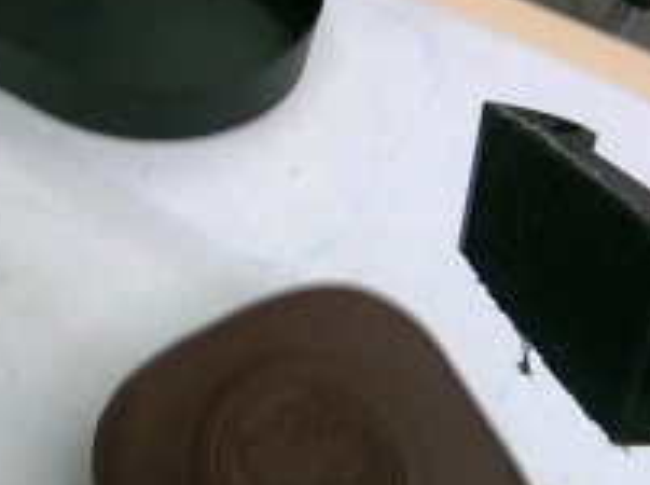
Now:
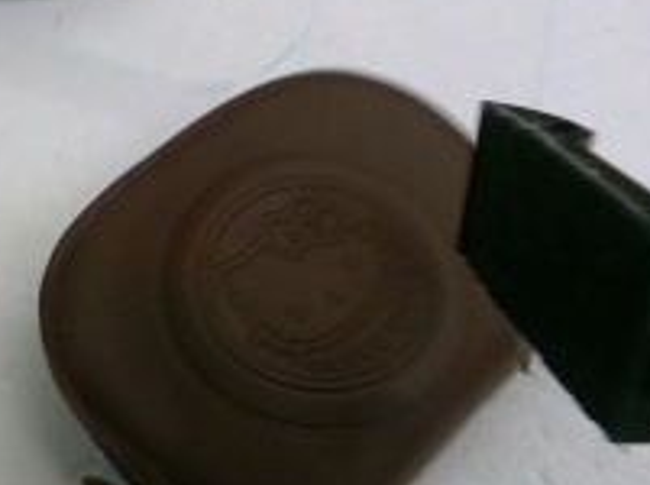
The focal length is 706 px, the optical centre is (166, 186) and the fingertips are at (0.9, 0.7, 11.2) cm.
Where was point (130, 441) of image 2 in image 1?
out of view
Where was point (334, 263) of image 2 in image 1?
[328, 456]
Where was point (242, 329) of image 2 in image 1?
out of view
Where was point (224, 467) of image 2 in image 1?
out of view
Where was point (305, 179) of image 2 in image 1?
[318, 377]
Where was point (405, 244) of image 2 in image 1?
[386, 452]
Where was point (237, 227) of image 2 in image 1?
[258, 408]
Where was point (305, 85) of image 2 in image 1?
[334, 297]
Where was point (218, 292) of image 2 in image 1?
[233, 459]
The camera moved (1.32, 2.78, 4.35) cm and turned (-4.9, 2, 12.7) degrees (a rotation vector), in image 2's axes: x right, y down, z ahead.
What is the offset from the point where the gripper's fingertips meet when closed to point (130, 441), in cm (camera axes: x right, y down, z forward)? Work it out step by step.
In image 1: out of view, so can't triangulate
Depth ~ 12.4 cm
Right of the camera = (x - centre x) * depth / focal length = (130 - 166) * 12.4 / 706 = -0.6 cm
Down from the camera = (y - centre y) * depth / focal length = (441 - 186) * 12.4 / 706 = 4.5 cm
Offset = (right, down, depth) - fingertips = (-0.6, 4.5, 12.4) - (0.9, 0.7, 11.2) = (-1.5, 3.8, 1.2) cm
Between the fingers? no
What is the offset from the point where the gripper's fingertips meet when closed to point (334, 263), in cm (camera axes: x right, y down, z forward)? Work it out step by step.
In image 1: (328, 456)
Lens distortion: small
Without the rotation = (328, 456) rotated by (4.9, -2, -12.7) degrees = (345, 350)
Parallax in y = 350 - 263 = 87 px
Pixels from centre = 350 - 186 = 164 px
Depth = (focal length * move down - pixels from centre * move ahead) / parallax = (706 * 2.78 - 164 * 4.35) / 87 = (1962.68 - 713.4) / 87 = 1249.28 / 87 = 14.4 cm
Right of the camera = (x - centre x) * depth / focal length = (334 - 166) * 14.4 / 706 = 3.4 cm
Down from the camera = (y - centre y) * depth / focal length = (263 - 186) * 14.4 / 706 = 1.6 cm
Offset = (right, down, depth) - fingertips = (3.4, 1.6, 14.4) - (0.9, 0.7, 11.2) = (2.5, 0.9, 3.2) cm
Between the fingers? no
